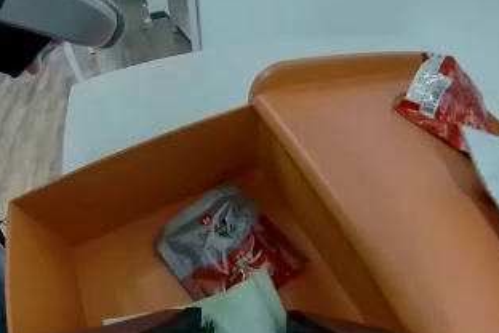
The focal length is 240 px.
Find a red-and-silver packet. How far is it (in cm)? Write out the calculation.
Location: (221, 240)
Edges: (183, 285), (267, 219)
Size in pixels = √((267 − 183)² + (285 − 219)²) = 107 px
Actual size ≈ 5.9 cm
Depth = focal length × actual size ÷ size in pixels = 240 × 5.9 ÷ 107 = 13.2 cm
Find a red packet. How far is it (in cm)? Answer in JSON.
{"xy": [442, 93], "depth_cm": 10.0}
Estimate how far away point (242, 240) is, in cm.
13.2
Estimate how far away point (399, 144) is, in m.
0.099
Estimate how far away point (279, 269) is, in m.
0.124
